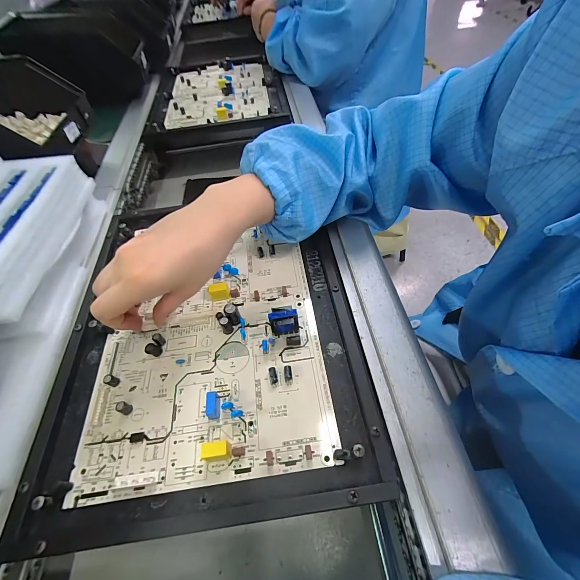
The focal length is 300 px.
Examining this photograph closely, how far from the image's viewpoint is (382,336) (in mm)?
256

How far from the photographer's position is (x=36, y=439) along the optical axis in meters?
0.228

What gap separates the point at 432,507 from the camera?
186 millimetres

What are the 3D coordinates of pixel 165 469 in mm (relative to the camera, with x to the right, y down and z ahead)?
(-90, 130, 219)

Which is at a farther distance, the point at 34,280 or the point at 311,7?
the point at 311,7

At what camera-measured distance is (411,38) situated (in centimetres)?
59.5

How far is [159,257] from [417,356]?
0.215 m

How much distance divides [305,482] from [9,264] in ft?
0.917

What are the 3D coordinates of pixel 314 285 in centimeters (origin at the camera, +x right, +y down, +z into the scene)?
(2.5, -0.4, 30.9)

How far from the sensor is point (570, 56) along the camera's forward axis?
0.160m

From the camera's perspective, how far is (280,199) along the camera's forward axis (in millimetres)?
266

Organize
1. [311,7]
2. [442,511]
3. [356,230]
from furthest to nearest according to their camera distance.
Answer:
[311,7], [356,230], [442,511]

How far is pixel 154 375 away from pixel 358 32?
0.623m

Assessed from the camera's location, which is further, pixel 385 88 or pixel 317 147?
pixel 385 88

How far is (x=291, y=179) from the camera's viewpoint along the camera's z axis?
263mm

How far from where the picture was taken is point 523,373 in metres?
0.207

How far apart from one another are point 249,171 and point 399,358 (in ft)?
0.692

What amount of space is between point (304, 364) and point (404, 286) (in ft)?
3.298

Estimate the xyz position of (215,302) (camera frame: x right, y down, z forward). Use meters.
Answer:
(-0.075, 0.012, 0.305)

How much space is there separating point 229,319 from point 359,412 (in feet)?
0.441

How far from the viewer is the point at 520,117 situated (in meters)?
0.180

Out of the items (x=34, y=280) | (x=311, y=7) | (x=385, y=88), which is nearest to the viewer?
(x=34, y=280)

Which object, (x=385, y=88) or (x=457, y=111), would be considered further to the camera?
(x=385, y=88)
